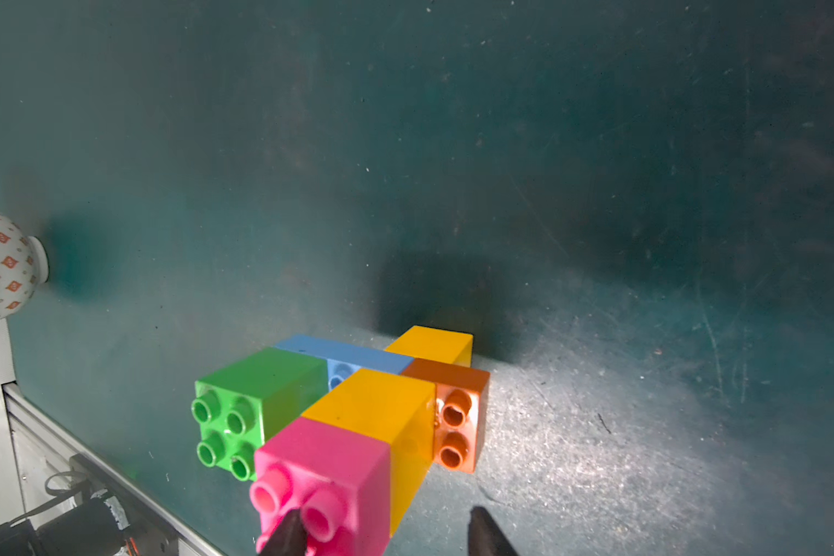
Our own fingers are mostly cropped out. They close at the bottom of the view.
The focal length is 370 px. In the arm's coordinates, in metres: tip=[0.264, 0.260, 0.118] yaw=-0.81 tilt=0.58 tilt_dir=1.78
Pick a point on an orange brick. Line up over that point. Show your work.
Orange brick: pixel (455, 409)
Spot straight below the gripper: (379, 532)
Offset right in the picture ≈ 0.005 m
Offset up in the picture ≈ 0.016 m
Picture right, in the arm's axes = (cos(yaw), sin(yaw)) = (cos(-0.81), sin(-0.81)) = (0.689, -0.724)
Picture up, in the arm's axes = (-sin(yaw), cos(yaw)) = (0.724, 0.689)
Move = offset right · picture right + offset up · picture up = 0.005 · (0.689, -0.724) + 0.016 · (0.724, 0.689) = (0.015, 0.007) m
Goal = tip + move = (0.264, 0.260) + (0.015, 0.007) = (0.279, 0.267) m
Length of the move = √(0.015² + 0.007²) = 0.017 m
Lined up before moving (within 0.02 m)? 0.017 < 0.02, so yes
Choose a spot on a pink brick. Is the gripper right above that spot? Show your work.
Pink brick: pixel (327, 472)
Spot straight below the gripper: (379, 532)
Offset right in the picture ≈ -0.010 m
Offset up in the picture ≈ 0.018 m
Picture right, in the arm's axes = (cos(yaw), sin(yaw)) = (cos(-0.81), sin(-0.81)) = (0.689, -0.724)
Picture up, in the arm's axes = (-sin(yaw), cos(yaw)) = (0.724, 0.689)
Move = offset right · picture right + offset up · picture up = -0.010 · (0.689, -0.724) + 0.018 · (0.724, 0.689) = (0.006, 0.020) m
Goal = tip + move = (0.264, 0.260) + (0.006, 0.020) = (0.270, 0.280) m
Length of the move = √(0.006² + 0.020²) = 0.021 m
Lined up (within 0.02 m)? 0.021 ≥ 0.02, so no
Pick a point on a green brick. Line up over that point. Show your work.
Green brick: pixel (253, 386)
Spot straight below the gripper: (379, 532)
Offset right in the picture ≈ -0.063 m
Offset up in the picture ≈ 0.022 m
Picture right, in the arm's axes = (cos(yaw), sin(yaw)) = (cos(-0.81), sin(-0.81)) = (0.689, -0.724)
Picture up, in the arm's axes = (-sin(yaw), cos(yaw)) = (0.724, 0.689)
Move = offset right · picture right + offset up · picture up = -0.063 · (0.689, -0.724) + 0.022 · (0.724, 0.689) = (-0.027, 0.061) m
Goal = tip + move = (0.264, 0.260) + (-0.027, 0.061) = (0.237, 0.321) m
Length of the move = √((-0.027)² + 0.061²) = 0.067 m
Lined up before moving (within 0.02 m)? 0.067 ≥ 0.02, so no
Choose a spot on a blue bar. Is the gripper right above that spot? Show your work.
Blue bar: pixel (343, 354)
Spot straight below the gripper: (379, 532)
Offset right in the picture ≈ -0.048 m
Offset up in the picture ≈ 0.026 m
Picture right, in the arm's axes = (cos(yaw), sin(yaw)) = (cos(-0.81), sin(-0.81)) = (0.689, -0.724)
Picture up, in the arm's axes = (-sin(yaw), cos(yaw)) = (0.724, 0.689)
Move = offset right · picture right + offset up · picture up = -0.048 · (0.689, -0.724) + 0.026 · (0.724, 0.689) = (-0.014, 0.053) m
Goal = tip + move = (0.264, 0.260) + (-0.014, 0.053) = (0.250, 0.313) m
Length of the move = √((-0.014)² + 0.053²) = 0.055 m
Lined up (within 0.02 m)? 0.055 ≥ 0.02, so no
